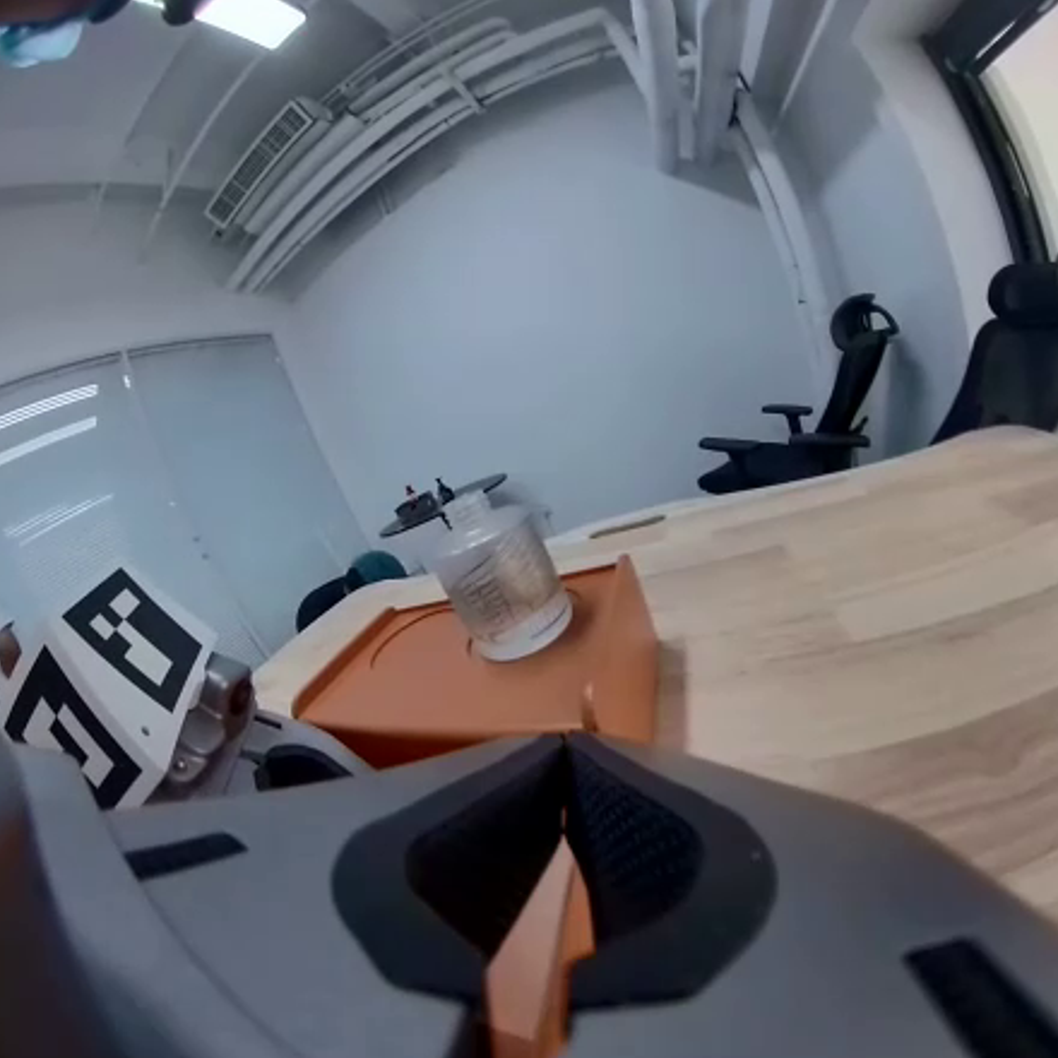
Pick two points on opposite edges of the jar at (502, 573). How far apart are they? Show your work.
Real size ≈ 6.2 cm
Edge pixels: (450, 600), (546, 551)
Apparent size = sqrt((546 - 450)^2 + (600 - 551)^2) = 108 px
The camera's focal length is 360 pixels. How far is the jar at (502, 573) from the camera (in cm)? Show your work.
Distance from the camera = focal length * real size / apparent size = 360 * 6.2 / 108 = 20.7 cm
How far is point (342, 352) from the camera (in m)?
2.071
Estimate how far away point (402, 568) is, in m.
1.456
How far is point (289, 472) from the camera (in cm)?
206.0
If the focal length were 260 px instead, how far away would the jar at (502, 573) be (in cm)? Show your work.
Distance from the camera = focal length * real size / apparent size = 260 * 6.2 / 108 = 14.9 cm
